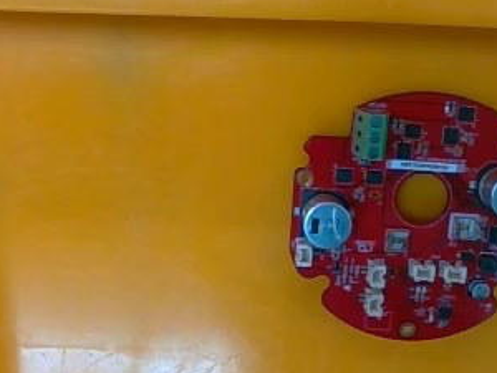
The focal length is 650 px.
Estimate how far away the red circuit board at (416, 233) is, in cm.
23.7
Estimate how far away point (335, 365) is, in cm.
26.6
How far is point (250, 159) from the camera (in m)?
0.23
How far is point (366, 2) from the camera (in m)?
0.15
